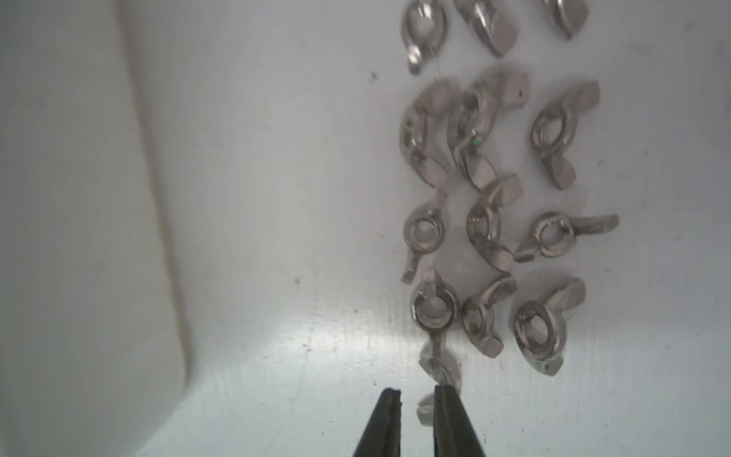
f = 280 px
Prompt: Would you say pixel <155, 285> is behind pixel <628, 196>, depth-wise, from the camera's view?
Response: Yes

Prompt: How far is pixel <358, 113> from me, looking through this camera (inches)? No need to be exact. Digits only.
Response: 4

Prompt: Next, the distance between pixel <358, 113> and pixel <597, 47>. Report lengths in inches. No need to be exact. Digits only.
Response: 3

